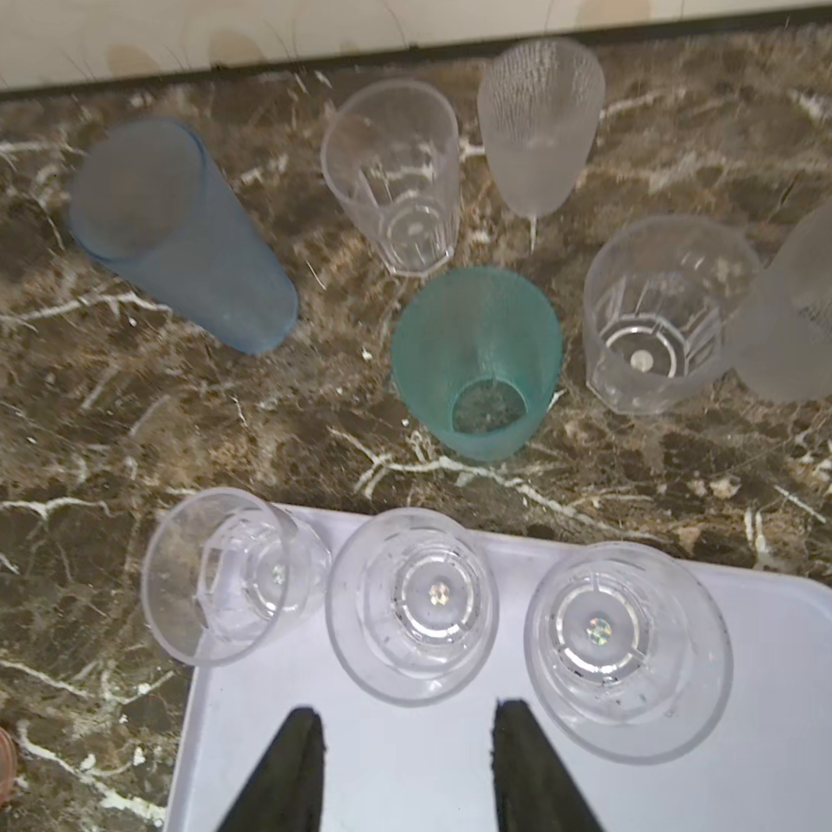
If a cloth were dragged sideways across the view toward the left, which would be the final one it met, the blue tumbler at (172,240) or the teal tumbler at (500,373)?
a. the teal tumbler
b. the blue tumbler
b
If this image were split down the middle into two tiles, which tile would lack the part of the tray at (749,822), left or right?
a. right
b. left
b
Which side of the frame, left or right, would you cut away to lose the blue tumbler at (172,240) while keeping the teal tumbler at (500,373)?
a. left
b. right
a
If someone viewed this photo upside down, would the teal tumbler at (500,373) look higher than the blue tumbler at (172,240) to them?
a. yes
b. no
a
